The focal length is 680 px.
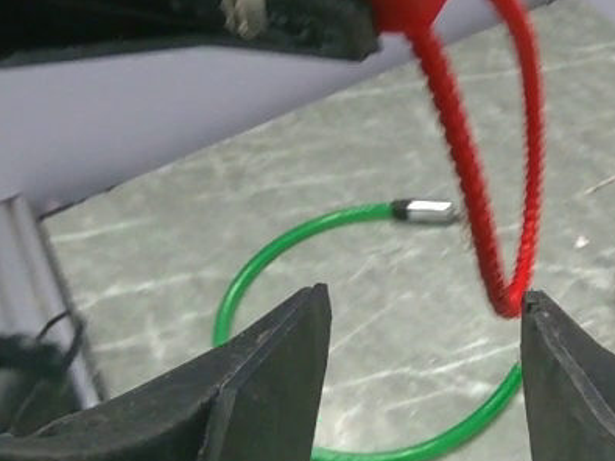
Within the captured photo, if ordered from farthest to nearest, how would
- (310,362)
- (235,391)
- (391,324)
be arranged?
(391,324) > (310,362) > (235,391)

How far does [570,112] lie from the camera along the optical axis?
0.72m

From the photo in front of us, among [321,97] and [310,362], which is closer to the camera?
[310,362]

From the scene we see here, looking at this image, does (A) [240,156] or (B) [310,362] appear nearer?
(B) [310,362]

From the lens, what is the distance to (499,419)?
0.53 m

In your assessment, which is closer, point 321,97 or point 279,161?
point 279,161

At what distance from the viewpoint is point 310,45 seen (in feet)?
0.35

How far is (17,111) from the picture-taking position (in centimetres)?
69.8

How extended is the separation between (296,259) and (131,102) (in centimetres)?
24.3

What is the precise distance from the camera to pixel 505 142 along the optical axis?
28.07 inches

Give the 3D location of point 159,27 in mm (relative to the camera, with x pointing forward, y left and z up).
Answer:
(121, 24, 34)

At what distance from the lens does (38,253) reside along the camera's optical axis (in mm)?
715

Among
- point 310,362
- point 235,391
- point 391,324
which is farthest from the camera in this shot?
point 391,324

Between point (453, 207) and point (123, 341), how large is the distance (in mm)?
326

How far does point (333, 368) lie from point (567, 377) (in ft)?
1.67

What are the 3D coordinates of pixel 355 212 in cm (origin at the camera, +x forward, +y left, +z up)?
(67.8, -5.0, 1.8)

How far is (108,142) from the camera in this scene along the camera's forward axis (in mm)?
761

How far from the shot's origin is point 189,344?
0.62 m

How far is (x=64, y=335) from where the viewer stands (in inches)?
25.39

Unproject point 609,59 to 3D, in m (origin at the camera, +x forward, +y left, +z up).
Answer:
(0.770, -0.367, 0.210)

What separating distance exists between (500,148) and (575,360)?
2.128 feet

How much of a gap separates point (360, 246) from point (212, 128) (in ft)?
0.81

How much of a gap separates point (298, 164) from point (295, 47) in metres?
0.63
